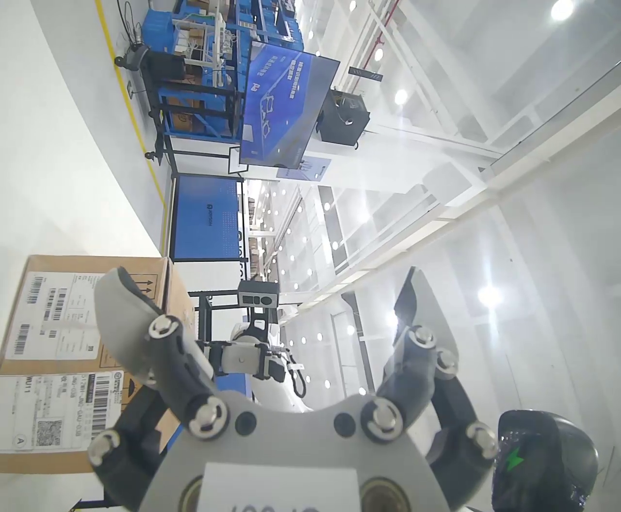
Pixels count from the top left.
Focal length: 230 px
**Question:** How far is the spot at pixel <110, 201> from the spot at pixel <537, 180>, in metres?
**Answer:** Just about 5.811 metres.

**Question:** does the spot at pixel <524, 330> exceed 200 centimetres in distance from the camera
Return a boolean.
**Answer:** true

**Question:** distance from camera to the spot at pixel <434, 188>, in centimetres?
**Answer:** It's about 447.7 centimetres away.

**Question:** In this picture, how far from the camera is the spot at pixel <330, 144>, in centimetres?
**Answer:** Roughly 392.5 centimetres from the viewpoint.

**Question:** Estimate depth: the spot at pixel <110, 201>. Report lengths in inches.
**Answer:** Maybe 18.6 inches.

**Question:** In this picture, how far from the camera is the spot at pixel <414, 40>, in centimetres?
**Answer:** It's roughly 386.3 centimetres from the lens.

